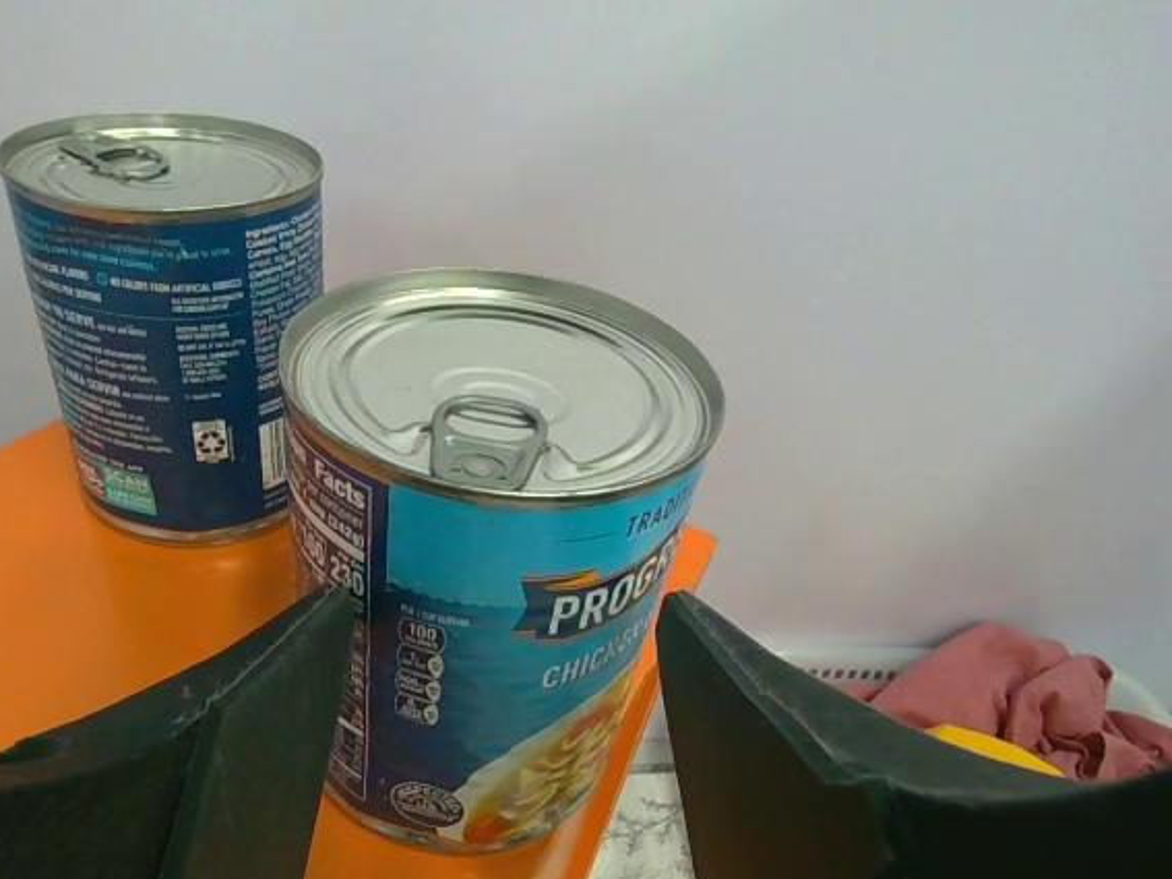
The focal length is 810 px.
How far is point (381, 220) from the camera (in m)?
0.371
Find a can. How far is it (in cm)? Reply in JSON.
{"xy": [168, 228], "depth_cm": 19.5}
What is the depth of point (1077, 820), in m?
0.042
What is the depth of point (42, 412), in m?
0.413
